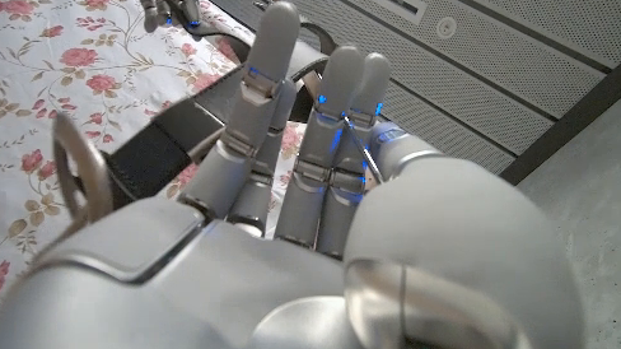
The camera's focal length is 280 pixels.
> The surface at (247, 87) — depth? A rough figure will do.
0.11 m
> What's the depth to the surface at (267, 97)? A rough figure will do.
0.11 m
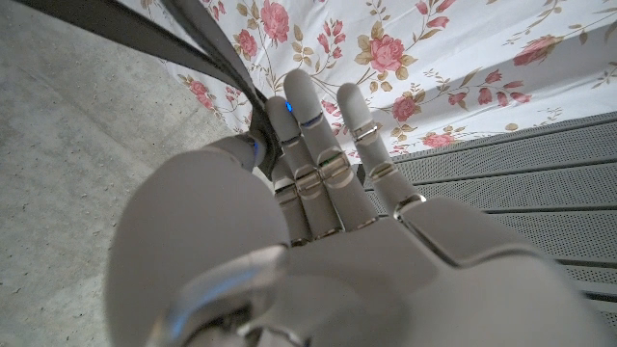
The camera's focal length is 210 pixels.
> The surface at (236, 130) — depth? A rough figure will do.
0.73 m
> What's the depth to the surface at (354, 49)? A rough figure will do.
0.38 m
